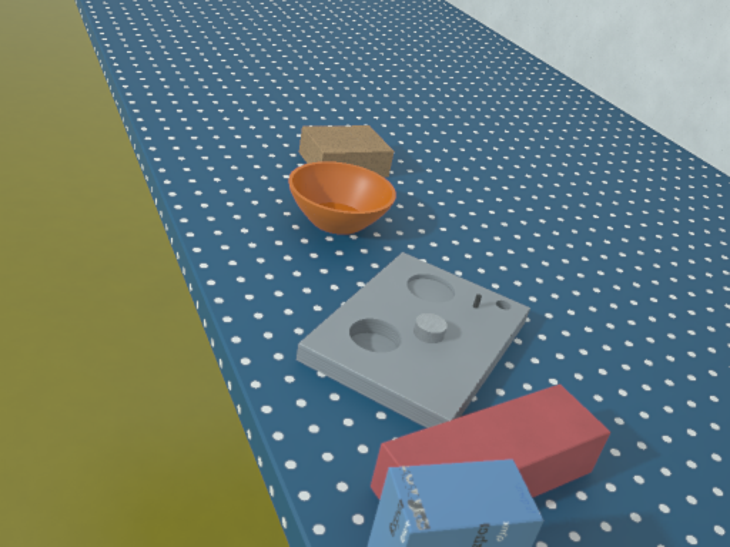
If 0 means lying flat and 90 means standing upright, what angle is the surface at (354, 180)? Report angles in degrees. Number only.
60

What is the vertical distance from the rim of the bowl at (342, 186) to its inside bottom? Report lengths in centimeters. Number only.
3

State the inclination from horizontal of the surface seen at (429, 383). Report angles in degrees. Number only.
0

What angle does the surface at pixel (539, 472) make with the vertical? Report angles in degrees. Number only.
0

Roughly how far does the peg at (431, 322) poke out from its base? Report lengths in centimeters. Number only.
1

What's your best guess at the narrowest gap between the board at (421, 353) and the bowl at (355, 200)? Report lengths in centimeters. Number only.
4

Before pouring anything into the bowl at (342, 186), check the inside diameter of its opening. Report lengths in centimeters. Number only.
10

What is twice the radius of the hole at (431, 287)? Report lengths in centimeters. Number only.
4

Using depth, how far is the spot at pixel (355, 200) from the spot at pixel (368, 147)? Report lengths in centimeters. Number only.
9

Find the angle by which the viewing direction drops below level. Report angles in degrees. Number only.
33

